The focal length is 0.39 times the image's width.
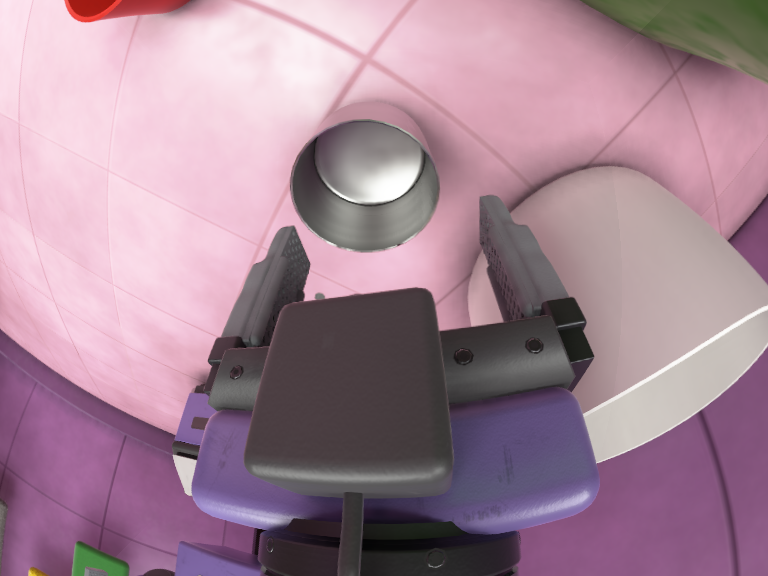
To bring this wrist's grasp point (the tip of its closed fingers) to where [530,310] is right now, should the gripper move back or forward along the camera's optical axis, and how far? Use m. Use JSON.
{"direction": "back", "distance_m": 0.068}

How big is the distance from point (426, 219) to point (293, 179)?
0.10 m

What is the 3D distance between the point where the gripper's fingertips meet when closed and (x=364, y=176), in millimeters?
124

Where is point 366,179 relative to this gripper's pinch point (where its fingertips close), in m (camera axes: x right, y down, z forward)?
(-0.018, -0.067, 0.103)

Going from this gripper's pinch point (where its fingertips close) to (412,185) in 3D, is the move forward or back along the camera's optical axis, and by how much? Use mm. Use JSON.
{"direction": "forward", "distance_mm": 105}

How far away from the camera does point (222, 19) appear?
149mm

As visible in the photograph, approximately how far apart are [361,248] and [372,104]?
0.362ft

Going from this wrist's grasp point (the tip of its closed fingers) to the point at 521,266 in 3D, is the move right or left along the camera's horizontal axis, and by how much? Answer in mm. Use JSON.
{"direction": "right", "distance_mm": 46}

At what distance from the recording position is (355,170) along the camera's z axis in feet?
0.83

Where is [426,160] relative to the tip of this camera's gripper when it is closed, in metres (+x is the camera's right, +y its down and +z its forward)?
(0.033, -0.076, 0.079)

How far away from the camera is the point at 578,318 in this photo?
7.7 centimetres

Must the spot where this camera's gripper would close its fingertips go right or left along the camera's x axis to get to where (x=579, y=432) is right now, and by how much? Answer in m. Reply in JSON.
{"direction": "right", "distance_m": 0.037}

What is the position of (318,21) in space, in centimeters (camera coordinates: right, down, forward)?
(-4.9, -20.0, 16.2)

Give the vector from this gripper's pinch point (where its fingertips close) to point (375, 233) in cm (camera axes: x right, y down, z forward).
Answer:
(-0.9, -1.4, 8.6)

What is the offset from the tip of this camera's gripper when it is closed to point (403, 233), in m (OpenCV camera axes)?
(0.012, -0.012, 0.071)

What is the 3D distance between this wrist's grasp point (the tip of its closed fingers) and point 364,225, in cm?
10.0

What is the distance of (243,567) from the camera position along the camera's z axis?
0.33 metres

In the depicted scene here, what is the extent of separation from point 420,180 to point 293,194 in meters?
0.11

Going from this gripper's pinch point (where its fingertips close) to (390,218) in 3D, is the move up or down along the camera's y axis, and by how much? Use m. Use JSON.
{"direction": "up", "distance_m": 0.029}

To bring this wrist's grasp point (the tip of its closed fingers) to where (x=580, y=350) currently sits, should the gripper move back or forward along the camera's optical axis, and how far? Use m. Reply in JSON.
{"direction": "back", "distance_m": 0.084}
